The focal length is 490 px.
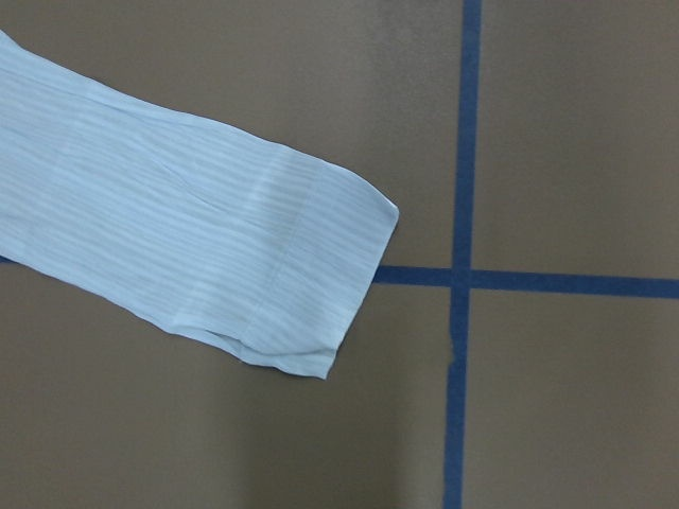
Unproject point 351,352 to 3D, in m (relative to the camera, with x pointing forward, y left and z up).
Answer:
(0.268, -0.006, -0.055)

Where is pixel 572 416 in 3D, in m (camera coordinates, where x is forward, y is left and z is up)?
(0.252, -0.119, -0.084)

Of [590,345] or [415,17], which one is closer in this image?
[590,345]

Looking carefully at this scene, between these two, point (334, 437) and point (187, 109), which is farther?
point (187, 109)

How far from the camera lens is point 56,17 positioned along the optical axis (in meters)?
0.302

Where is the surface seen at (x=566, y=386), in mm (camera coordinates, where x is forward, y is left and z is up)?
(253, -116, -69)

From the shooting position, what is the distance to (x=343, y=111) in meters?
0.275

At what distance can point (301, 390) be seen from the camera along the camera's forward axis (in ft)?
0.887

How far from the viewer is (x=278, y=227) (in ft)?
0.903

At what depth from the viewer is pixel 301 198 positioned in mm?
274

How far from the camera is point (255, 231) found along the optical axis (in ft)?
0.908

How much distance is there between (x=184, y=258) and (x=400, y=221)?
0.125m

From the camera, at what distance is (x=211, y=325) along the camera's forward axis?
0.277 metres

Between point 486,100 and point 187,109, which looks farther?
point 187,109

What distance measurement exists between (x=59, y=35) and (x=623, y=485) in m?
0.408

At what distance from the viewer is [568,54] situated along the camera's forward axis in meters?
0.261

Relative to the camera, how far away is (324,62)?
278 mm

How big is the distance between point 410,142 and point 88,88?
7.68 inches

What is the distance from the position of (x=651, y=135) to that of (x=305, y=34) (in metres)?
0.194

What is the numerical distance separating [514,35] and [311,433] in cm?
24.2

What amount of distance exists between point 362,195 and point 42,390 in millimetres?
220
